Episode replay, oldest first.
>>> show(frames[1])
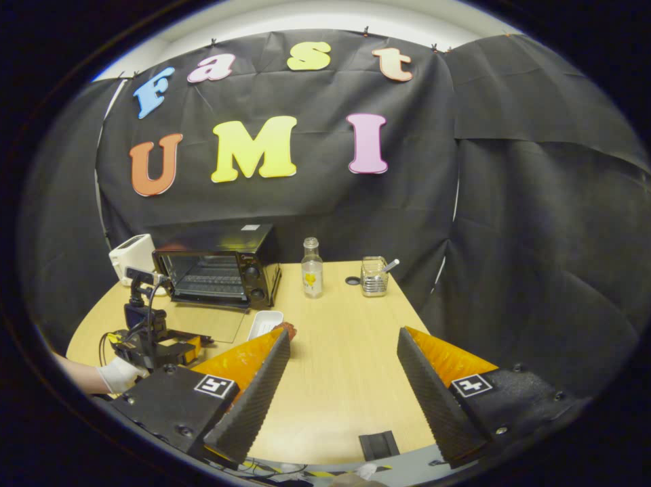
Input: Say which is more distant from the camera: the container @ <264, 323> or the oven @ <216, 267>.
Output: oven
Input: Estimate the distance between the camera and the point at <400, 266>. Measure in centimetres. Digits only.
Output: 98.1
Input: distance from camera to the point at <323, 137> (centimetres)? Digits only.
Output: 77.2
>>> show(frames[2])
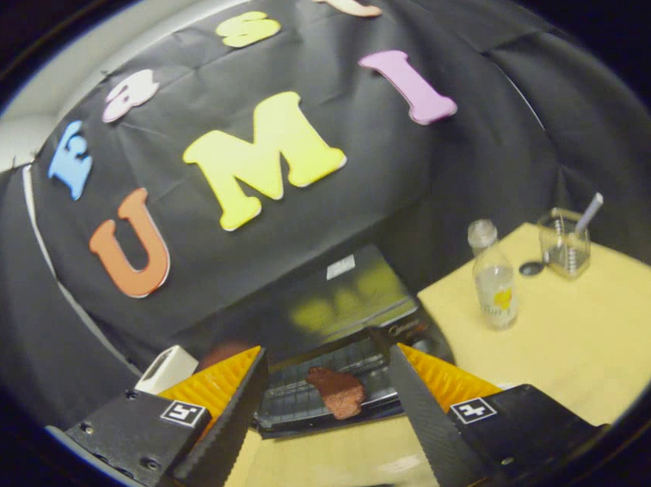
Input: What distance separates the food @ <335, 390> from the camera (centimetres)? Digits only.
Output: 30.7
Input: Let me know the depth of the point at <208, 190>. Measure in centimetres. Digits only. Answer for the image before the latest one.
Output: 81.2
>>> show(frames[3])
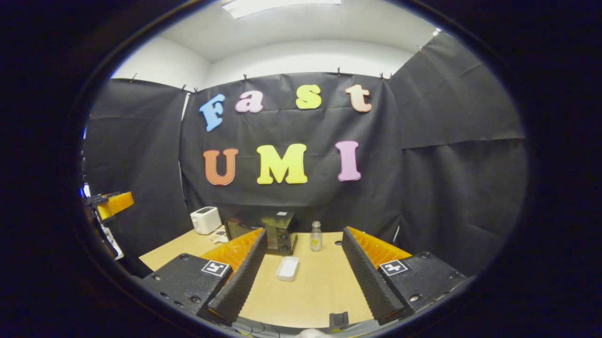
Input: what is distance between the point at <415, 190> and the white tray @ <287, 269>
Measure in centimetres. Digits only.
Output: 93.9
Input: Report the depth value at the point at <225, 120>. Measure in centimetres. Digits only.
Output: 104.8
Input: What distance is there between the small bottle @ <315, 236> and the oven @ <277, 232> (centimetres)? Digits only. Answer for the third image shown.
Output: 19.3
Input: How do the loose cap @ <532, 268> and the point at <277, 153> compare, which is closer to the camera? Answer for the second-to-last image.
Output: loose cap @ <532, 268>
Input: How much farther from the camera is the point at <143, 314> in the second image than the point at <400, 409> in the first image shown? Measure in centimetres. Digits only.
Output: 39.6
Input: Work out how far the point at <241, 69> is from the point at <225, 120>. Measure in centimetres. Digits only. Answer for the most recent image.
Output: 67.1
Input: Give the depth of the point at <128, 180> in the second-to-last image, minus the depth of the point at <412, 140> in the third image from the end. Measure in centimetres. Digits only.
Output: -22.7
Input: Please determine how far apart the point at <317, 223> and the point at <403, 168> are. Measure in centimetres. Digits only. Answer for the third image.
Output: 79.5
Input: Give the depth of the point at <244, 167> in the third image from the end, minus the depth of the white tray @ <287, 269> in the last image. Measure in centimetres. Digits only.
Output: 30.5
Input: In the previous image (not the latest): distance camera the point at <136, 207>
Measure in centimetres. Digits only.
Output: 58.1
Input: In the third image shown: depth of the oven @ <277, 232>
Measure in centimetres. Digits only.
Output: 61.1
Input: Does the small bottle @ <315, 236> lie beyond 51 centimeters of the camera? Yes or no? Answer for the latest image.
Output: yes
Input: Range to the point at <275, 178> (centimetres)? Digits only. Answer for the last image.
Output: 104.6
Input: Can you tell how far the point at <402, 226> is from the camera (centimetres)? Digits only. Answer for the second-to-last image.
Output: 59.8
